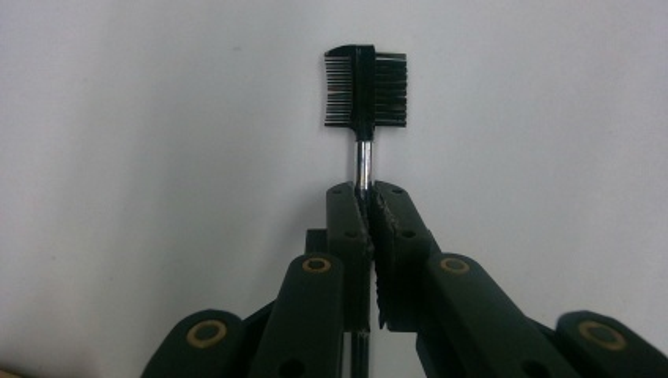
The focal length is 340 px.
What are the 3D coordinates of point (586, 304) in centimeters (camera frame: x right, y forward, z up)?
(8.6, 11.6, -3.9)

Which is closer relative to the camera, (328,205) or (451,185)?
(328,205)

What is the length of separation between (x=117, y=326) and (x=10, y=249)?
4.8 centimetres

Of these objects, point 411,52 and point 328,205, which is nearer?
point 328,205

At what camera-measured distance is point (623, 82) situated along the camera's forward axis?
0.115 m

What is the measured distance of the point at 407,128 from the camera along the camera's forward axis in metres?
0.118

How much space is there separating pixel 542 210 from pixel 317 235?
81mm

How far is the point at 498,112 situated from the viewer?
0.117 m

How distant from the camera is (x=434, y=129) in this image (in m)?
0.117

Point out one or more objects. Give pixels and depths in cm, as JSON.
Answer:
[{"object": "small black brow comb-and-brush", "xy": [366, 87], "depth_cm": 9.6}]

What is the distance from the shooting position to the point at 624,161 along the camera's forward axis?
0.379ft

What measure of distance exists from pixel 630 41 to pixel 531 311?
0.098m

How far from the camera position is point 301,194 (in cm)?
11.9

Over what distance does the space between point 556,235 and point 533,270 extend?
14 mm

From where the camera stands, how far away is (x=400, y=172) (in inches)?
4.63

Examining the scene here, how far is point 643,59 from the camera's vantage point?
115mm

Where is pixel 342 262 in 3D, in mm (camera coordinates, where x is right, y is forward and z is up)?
(2, 76, -16)
